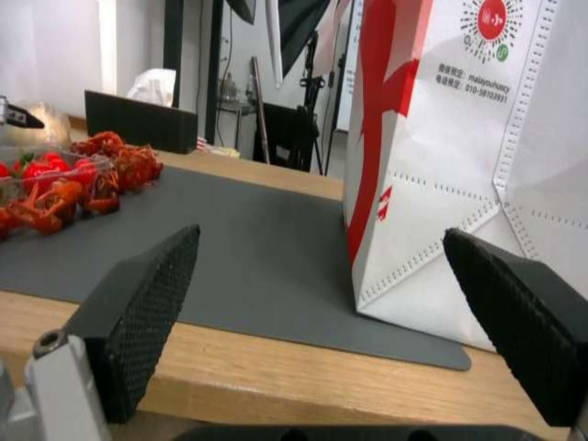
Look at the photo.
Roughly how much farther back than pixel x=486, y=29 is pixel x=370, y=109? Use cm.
Roughly 7.5 centimetres.
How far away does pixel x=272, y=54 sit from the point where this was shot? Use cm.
Roughly 122.1 centimetres.
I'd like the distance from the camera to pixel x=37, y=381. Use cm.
Roughly 6.0 centimetres.
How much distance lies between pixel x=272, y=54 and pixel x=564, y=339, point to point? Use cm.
Roughly 127.8 centimetres.
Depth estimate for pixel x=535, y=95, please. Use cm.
Roughly 20.5 centimetres.
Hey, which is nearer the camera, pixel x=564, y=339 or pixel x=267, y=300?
Pixel x=564, y=339.
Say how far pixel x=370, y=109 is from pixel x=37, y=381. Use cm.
Roughly 26.8 centimetres.
